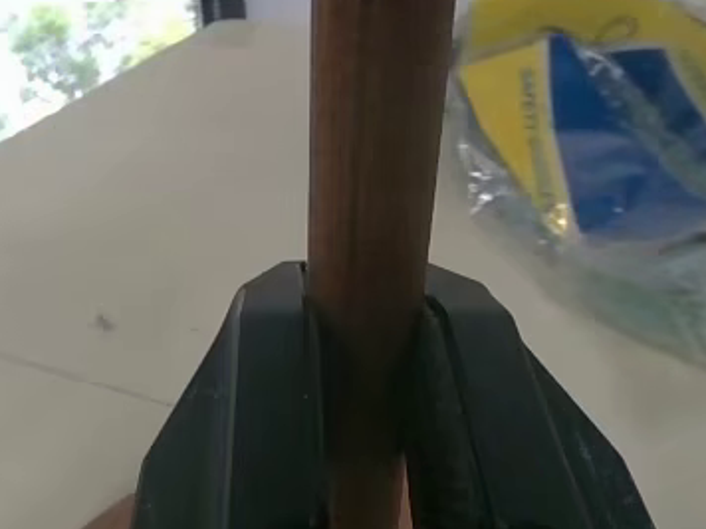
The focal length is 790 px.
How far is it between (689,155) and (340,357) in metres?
0.27

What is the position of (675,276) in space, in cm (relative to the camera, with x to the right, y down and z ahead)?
(10.0, 0.3, 25.5)

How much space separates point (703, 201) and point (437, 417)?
9.62 inches

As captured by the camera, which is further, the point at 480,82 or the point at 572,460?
the point at 480,82

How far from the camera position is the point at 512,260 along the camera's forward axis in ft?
1.02

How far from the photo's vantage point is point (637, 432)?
0.790 ft

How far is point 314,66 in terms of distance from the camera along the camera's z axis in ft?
0.23

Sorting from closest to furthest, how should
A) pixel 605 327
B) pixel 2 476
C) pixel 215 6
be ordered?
pixel 2 476, pixel 605 327, pixel 215 6

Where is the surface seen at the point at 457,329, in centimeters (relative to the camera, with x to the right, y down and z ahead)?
(1.0, 0.6, 7.8)

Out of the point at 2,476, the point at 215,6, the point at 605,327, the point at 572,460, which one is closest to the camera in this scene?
the point at 572,460

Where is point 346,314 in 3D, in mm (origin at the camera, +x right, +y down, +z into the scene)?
(-1, 5, 79)

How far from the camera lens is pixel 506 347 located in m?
0.08

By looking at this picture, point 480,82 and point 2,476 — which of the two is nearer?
point 2,476

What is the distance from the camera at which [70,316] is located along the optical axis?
290mm

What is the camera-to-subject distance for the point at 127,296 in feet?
0.99

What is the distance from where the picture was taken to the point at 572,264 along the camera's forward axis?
28.5 centimetres

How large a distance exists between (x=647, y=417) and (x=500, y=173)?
0.12 metres

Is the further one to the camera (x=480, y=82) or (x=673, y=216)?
(x=480, y=82)

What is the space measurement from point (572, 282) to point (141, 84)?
0.35m

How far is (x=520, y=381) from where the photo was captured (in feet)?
0.24

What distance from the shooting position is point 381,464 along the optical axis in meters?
0.09

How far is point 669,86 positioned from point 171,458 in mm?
321

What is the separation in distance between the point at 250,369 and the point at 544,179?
0.28m
